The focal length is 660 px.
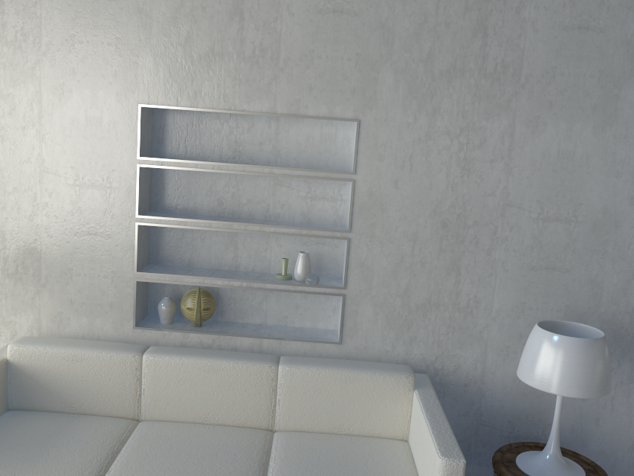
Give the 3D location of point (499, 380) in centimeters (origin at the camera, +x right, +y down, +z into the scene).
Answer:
(82, 64, 295)

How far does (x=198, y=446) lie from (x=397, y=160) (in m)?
1.42

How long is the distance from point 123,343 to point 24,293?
516mm

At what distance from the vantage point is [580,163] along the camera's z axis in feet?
9.20

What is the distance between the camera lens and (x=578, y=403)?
9.72ft

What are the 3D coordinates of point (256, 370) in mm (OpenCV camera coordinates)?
(-249, 545, 2707)

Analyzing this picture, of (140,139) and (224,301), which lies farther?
(224,301)

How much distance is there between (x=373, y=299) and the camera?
9.52 ft

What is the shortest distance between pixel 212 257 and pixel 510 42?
1.61 metres

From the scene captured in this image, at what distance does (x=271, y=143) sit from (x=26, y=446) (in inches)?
63.3

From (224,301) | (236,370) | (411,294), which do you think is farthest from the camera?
(224,301)

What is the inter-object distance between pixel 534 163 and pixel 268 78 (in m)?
1.17

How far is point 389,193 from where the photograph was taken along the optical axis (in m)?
2.83

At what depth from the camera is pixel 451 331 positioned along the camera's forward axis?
292cm

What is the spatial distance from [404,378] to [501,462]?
0.50 metres

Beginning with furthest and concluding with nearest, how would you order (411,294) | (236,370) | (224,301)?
(224,301)
(411,294)
(236,370)

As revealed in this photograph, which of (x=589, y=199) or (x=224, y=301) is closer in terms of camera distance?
(x=589, y=199)

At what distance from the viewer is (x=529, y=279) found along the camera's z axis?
2881 millimetres

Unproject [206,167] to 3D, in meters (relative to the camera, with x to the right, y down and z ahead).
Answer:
(-0.47, -0.30, 2.82)

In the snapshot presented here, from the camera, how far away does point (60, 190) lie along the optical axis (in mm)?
2842

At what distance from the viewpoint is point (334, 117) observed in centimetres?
279

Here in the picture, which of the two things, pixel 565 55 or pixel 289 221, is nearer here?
pixel 565 55

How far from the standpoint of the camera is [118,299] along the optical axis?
2914 millimetres
